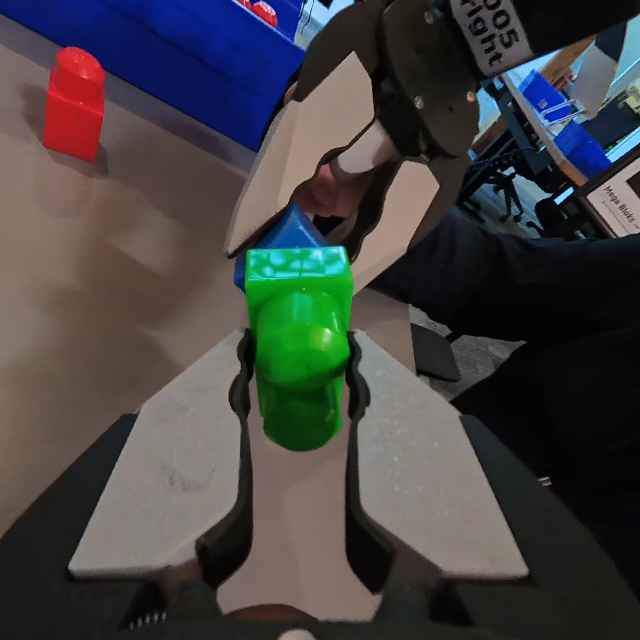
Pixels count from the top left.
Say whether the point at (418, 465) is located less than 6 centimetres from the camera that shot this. No.
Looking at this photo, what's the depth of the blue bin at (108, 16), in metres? 0.342 metres.
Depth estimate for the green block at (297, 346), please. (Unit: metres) 0.111 metres.
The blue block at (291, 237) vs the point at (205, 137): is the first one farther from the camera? No.
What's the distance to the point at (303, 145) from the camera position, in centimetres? 16.9 centimetres.
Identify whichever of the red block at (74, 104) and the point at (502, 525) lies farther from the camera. The red block at (74, 104).
